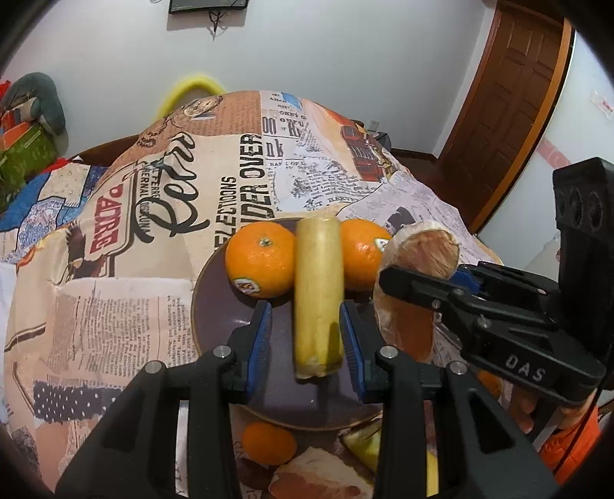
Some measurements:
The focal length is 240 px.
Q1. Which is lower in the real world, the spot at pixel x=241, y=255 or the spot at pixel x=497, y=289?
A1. The spot at pixel x=241, y=255

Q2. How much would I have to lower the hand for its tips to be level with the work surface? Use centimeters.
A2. Approx. 5.5 cm

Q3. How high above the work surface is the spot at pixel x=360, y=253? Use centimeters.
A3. Approx. 5.2 cm

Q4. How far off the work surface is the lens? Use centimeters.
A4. Approx. 17.2 cm

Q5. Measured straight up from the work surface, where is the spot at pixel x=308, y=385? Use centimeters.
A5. Approx. 0.0 cm

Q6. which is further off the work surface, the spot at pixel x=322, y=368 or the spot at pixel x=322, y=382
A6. The spot at pixel x=322, y=368

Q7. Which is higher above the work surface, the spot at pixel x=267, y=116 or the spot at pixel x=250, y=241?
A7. The spot at pixel x=250, y=241

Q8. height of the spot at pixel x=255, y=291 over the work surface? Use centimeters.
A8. Approx. 2.5 cm

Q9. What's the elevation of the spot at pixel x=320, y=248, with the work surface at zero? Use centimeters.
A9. Approx. 6.2 cm

